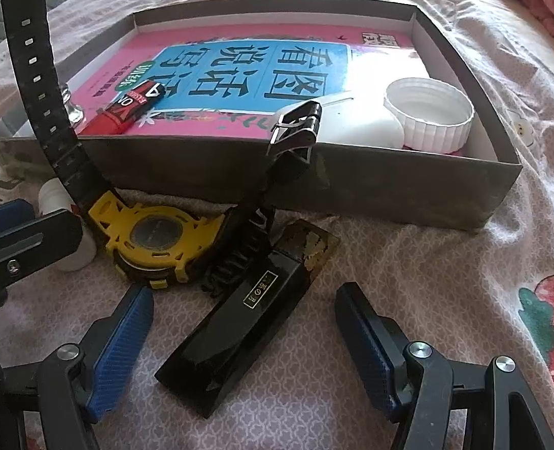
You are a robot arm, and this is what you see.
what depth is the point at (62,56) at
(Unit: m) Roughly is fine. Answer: About 0.27m from the camera.
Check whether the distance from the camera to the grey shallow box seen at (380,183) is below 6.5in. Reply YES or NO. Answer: YES
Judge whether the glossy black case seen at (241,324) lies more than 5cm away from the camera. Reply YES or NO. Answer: YES
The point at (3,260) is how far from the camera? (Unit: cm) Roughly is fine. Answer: Maybe 7cm.
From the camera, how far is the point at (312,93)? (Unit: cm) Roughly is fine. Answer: It's about 18cm away.
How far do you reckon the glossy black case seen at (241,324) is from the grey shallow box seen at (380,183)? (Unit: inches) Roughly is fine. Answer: Around 3in, point to point.
